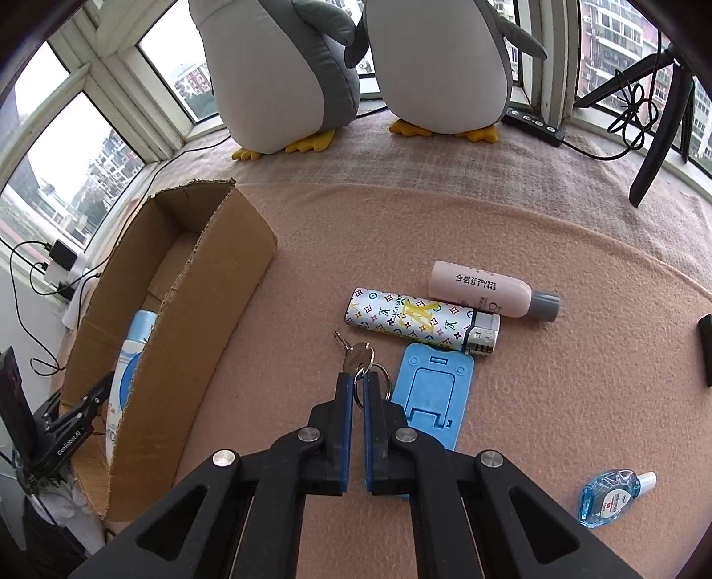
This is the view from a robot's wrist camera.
Give me the range from the camera to point [423, 263]. (in cm)
=> 16.1 cm
Is point [390, 289] more than 30 cm from where the picture was taken? (Y/N)
=> N
Point [582, 400] is how far from the camera? (in cm)
=> 10.2 cm
Next: point [293, 244] or point [204, 248], which is closer to the camera?
=> Point [204, 248]
Compute the depth of point [478, 103] in camera coordinates. (in cm)
=> 16.3 cm
I'd like the distance from the camera to point [260, 309]. (in cm)
=> 18.1 cm
